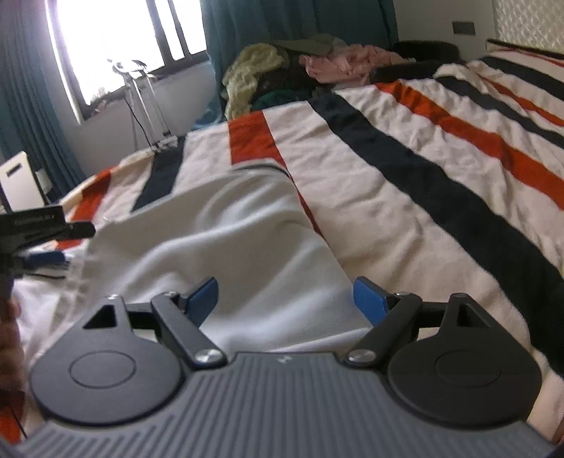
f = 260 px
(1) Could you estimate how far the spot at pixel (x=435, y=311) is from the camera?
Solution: 3.1 in
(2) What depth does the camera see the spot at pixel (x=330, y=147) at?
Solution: 16.3 in
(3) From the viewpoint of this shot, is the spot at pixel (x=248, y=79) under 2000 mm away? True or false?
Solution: true
